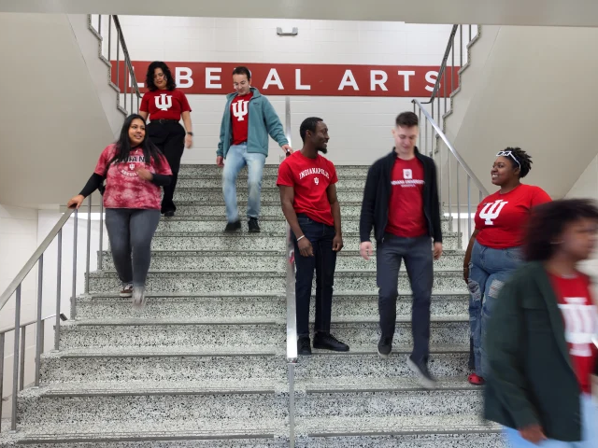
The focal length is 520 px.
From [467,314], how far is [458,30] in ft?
15.6

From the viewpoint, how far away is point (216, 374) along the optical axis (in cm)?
286

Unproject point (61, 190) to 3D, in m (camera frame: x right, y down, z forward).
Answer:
(-2.42, -0.34, 5.37)

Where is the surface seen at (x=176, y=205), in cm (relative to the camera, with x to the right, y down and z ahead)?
(-103, -15, 441)

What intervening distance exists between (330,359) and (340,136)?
431cm

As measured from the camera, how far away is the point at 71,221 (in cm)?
672

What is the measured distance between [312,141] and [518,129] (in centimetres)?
260

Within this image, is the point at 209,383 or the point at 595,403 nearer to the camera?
the point at 595,403

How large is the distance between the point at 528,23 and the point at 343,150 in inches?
145

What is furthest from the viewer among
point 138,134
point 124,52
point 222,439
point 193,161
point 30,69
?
point 193,161

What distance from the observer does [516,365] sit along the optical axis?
124 centimetres

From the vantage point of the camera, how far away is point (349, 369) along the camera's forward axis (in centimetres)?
288

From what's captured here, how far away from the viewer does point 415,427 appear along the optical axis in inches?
96.0

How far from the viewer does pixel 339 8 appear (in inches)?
117

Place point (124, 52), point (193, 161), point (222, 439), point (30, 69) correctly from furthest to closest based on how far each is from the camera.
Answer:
point (193, 161)
point (124, 52)
point (30, 69)
point (222, 439)

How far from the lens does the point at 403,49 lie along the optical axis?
22.1 ft

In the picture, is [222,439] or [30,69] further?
[30,69]

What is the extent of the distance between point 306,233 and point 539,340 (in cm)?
177

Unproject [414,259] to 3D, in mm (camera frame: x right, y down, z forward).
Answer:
(578, 180, 2610)

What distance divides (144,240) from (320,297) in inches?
41.8

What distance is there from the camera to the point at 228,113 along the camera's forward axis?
13.5ft

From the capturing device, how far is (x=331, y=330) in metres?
3.10

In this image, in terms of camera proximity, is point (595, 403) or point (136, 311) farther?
point (136, 311)
